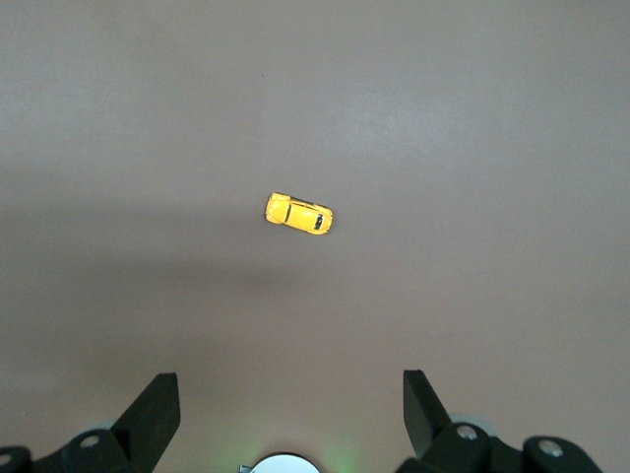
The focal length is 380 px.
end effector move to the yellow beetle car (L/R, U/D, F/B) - left: 3 centimeters; up: 5 centimeters; forward: 44 centimeters
